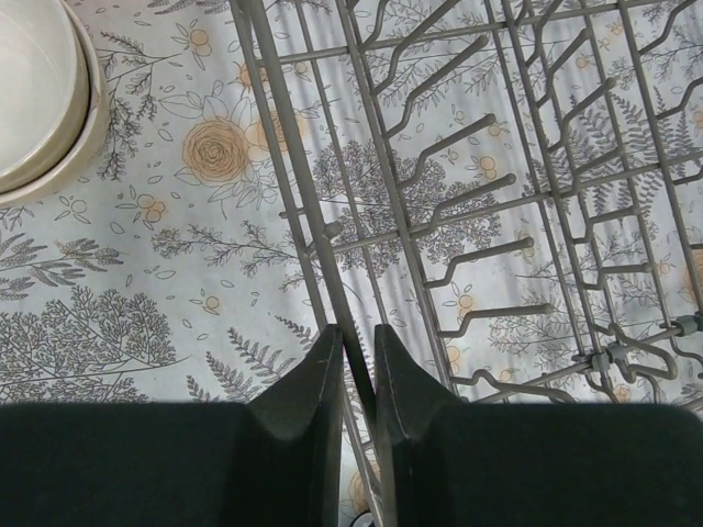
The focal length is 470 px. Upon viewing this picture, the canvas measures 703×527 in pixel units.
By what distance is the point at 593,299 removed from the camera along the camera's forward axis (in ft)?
1.083

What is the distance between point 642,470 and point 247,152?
292 mm

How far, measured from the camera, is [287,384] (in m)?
0.094

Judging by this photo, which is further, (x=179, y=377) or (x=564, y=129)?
(x=564, y=129)

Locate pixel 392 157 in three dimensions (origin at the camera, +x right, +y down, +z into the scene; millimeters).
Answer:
(27, -70, 311)

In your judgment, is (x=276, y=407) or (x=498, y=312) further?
(x=498, y=312)

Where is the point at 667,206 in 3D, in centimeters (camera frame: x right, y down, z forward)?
(23.8, -4.3, 34.4)

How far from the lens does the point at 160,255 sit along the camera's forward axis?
0.287 m

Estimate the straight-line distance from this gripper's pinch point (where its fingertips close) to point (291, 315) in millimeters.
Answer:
154

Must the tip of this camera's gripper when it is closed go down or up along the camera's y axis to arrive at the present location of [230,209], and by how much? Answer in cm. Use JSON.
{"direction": "up", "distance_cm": 5.4}

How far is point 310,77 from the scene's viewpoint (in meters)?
0.306

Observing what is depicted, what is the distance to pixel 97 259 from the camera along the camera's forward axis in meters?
0.281

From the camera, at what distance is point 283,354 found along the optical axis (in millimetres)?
295

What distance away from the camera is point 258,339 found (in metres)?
0.293

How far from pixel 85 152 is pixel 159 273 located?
0.082m

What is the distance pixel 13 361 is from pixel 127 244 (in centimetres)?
9.0

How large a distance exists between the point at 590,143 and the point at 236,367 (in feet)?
0.952

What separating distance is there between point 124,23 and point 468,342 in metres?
0.293

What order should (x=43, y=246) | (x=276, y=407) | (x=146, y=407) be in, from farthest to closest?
(x=43, y=246) → (x=276, y=407) → (x=146, y=407)

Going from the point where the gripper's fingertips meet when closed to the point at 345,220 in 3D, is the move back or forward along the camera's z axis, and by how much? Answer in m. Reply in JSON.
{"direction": "forward", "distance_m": 0.156}

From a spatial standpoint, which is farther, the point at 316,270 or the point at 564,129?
the point at 564,129

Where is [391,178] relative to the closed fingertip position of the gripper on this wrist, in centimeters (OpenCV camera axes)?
(2.1, -7.2, 14.0)

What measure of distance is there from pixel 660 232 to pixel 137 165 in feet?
1.197

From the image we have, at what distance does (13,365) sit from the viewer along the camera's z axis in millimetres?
272

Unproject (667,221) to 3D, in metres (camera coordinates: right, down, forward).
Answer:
(0.238, -0.032, 0.343)

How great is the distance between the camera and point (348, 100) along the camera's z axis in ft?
1.012

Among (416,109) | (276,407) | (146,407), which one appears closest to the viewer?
(146,407)
